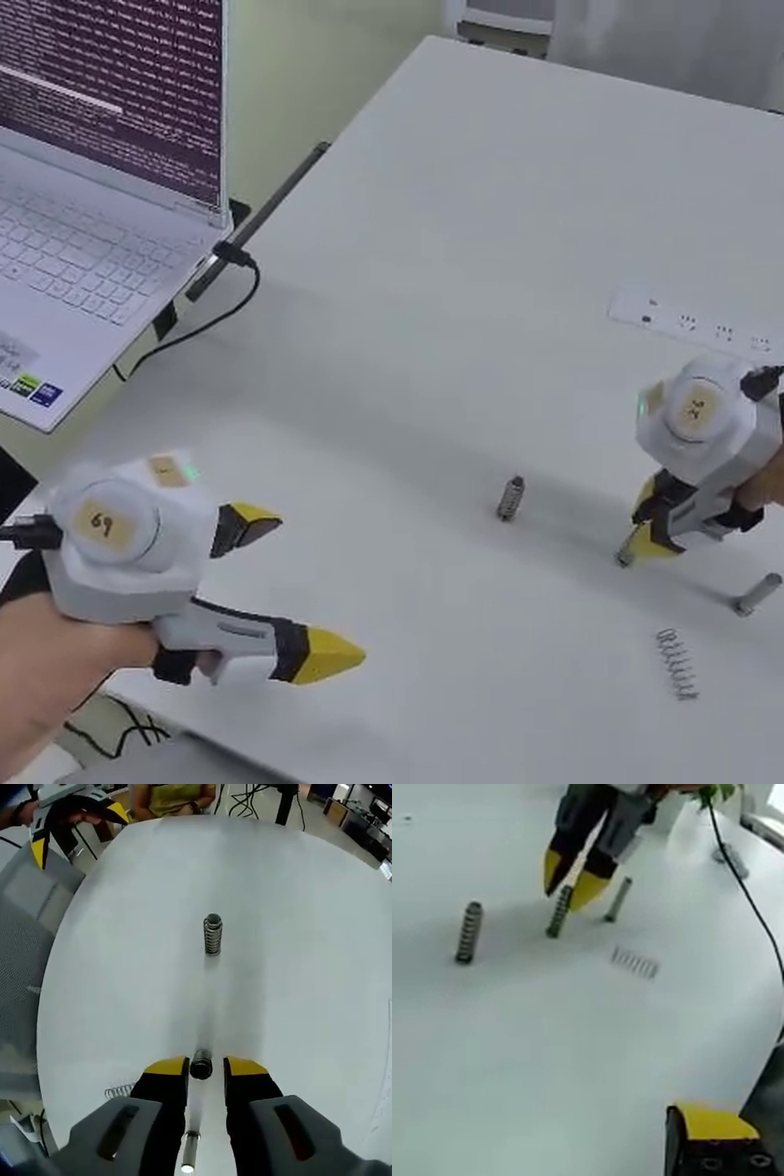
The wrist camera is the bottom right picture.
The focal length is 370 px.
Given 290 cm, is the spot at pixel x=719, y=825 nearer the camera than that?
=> yes
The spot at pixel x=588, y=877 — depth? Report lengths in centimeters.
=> Its depth is about 33.1 cm.
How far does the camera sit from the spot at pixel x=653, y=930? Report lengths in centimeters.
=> Looks like 48.0 cm.
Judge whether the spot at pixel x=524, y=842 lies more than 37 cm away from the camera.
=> yes
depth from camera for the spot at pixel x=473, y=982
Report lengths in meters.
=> Somewhere near 0.295 m.
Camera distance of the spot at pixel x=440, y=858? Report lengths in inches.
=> Depth: 16.8 in.
